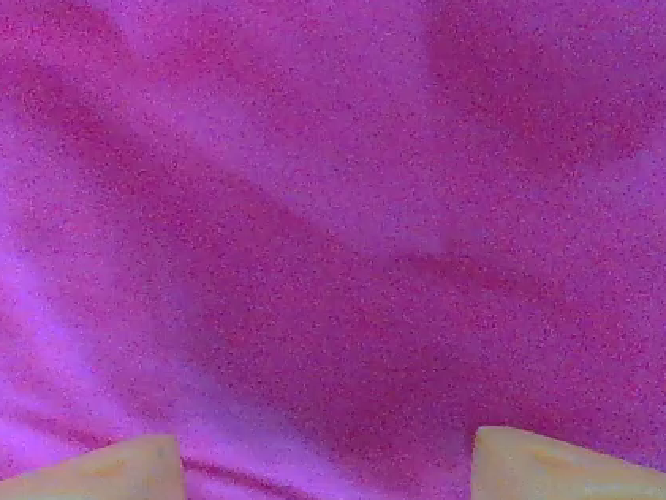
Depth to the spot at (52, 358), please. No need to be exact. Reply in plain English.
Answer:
The depth of the spot at (52, 358) is 11 cm.
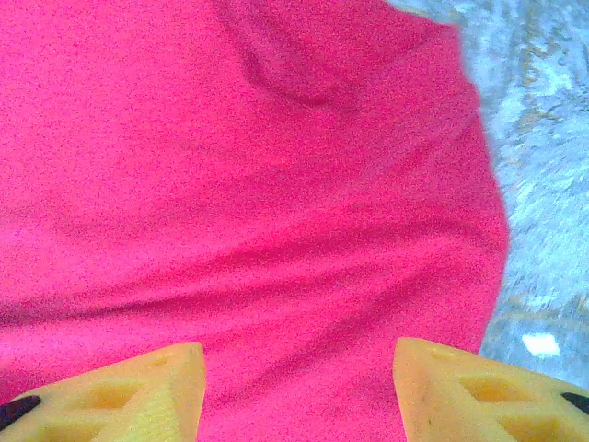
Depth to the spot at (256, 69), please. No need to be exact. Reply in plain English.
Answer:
The depth of the spot at (256, 69) is 14 cm.
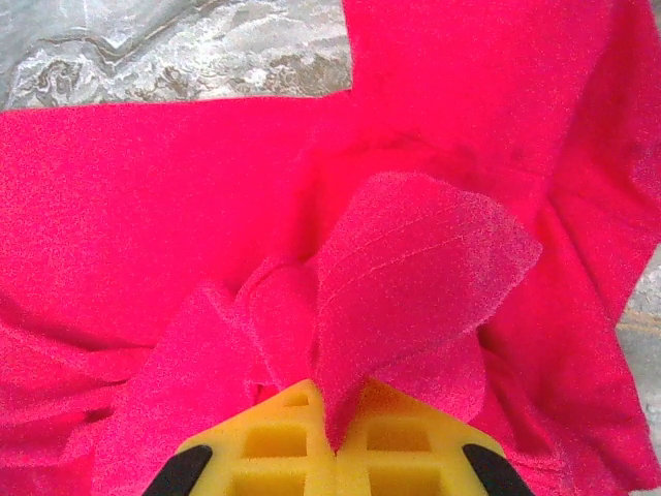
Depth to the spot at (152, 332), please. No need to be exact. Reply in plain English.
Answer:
The depth of the spot at (152, 332) is 29 cm.
